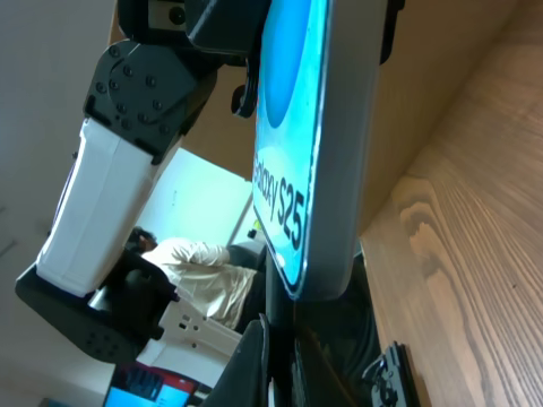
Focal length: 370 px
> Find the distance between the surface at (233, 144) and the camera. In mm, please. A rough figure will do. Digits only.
857
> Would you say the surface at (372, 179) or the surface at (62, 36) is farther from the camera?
surface at (62, 36)
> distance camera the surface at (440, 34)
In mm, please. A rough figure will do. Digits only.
711
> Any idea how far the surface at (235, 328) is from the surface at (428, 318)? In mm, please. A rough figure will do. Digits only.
1440
